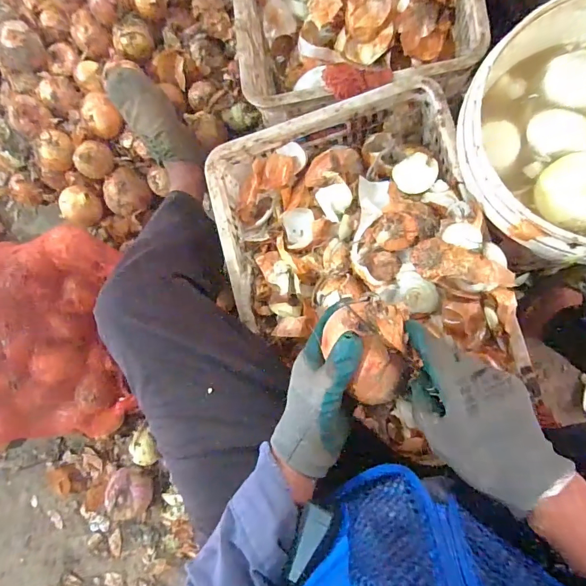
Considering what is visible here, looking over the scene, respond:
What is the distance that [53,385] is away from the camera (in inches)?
34.70

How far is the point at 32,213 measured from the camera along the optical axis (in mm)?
964

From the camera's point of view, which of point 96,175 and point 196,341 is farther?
point 96,175

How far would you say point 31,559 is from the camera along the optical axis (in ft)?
3.133

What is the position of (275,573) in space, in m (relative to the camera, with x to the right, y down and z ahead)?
(-0.016, 0.249, 0.347)

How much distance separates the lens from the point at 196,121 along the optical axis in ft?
2.667

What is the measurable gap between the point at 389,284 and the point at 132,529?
0.832 m

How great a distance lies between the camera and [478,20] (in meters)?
0.547

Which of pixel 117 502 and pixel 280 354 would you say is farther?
pixel 117 502

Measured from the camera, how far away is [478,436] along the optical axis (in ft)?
1.083

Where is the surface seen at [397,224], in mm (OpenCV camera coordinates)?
(139, -91, 519)

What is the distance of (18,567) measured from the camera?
38.33 inches

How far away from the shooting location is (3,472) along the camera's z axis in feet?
3.209

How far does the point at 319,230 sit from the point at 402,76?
24.7 cm

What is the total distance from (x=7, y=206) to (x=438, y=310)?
1.069 meters

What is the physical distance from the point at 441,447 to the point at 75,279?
2.652 ft

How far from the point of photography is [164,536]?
0.888m

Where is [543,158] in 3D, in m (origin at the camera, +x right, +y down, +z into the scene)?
(0.331, -0.177, 0.517)

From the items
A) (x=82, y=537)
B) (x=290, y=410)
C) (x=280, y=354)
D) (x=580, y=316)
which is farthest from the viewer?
(x=82, y=537)

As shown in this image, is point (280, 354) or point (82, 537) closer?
point (280, 354)

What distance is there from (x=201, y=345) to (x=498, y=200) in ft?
1.316

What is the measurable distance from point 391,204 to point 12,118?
816 mm

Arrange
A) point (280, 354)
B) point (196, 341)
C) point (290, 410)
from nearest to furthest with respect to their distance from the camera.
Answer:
point (290, 410) → point (196, 341) → point (280, 354)
